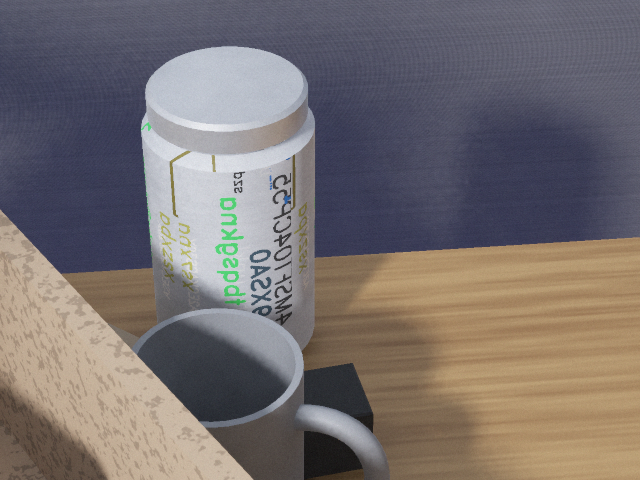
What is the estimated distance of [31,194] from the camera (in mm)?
1118

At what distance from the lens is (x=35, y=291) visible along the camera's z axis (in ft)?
1.700

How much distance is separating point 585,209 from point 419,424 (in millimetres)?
595

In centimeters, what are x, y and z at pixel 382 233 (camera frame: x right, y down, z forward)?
(5.2, -0.5, 118.0)

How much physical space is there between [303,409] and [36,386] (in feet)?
0.368

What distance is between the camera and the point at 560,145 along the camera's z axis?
1146mm

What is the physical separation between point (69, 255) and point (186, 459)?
72.9 centimetres

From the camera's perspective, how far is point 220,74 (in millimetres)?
604

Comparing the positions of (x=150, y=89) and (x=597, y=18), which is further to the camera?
(x=597, y=18)

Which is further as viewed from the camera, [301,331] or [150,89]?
[301,331]

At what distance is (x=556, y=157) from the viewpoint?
3.783 feet

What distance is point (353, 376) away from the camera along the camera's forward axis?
1.991ft

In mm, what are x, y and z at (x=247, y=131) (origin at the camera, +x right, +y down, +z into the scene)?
(-30, -44, 573)

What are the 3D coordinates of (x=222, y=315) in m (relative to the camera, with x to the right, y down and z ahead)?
(-0.039, 0.030, 0.557)

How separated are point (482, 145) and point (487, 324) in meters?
0.468

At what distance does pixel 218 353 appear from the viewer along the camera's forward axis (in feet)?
1.867

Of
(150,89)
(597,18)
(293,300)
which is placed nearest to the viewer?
(150,89)

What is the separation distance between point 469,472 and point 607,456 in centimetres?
6.2

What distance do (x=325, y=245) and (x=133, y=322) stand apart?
50.4cm

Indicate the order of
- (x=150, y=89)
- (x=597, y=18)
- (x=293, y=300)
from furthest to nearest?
1. (x=597, y=18)
2. (x=293, y=300)
3. (x=150, y=89)

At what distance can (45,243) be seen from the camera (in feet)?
3.766

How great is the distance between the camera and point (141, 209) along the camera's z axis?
3.735ft
